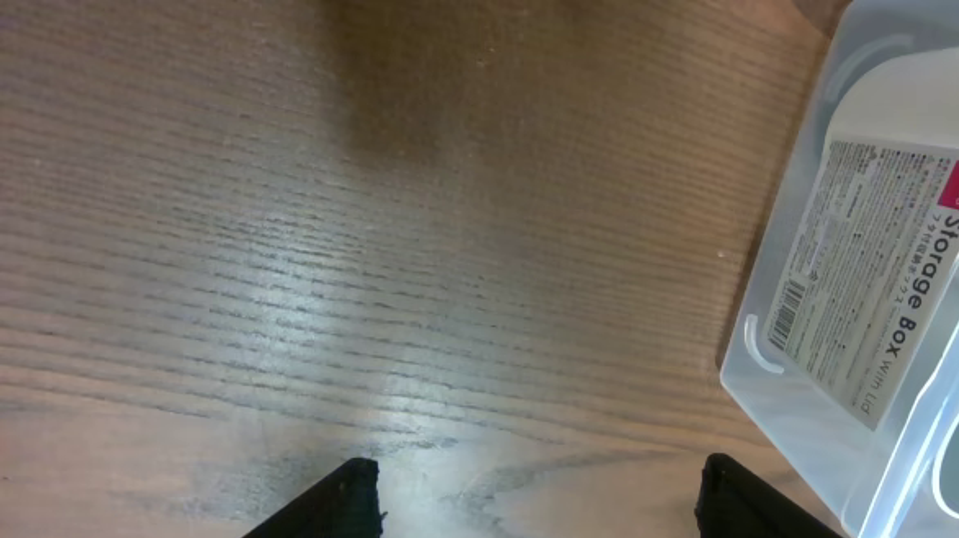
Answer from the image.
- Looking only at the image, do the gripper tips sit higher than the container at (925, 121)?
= no
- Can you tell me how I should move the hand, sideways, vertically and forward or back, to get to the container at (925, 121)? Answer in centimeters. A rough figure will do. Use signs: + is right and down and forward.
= [11, -5, 8]
